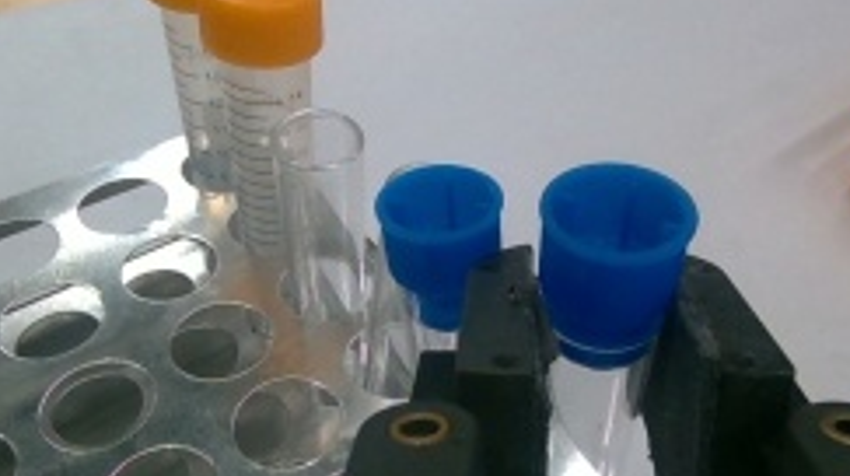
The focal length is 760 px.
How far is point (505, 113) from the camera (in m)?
0.331
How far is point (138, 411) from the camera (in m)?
0.134
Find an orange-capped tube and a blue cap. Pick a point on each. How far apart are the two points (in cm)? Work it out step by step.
Orange-capped tube: at (260, 15), depth ≈ 12.5 cm
Blue cap: at (620, 222), depth ≈ 9.5 cm
Gap across the image ≈ 6.7 cm
Depth gap = 12.5 - 9.5 = 3.0 cm
Distance = sqrt(gap across the image^2 + depth gap^2) = sqrt(6.7^2 + 3.0^2) = 7.3 cm
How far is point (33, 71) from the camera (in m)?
0.320
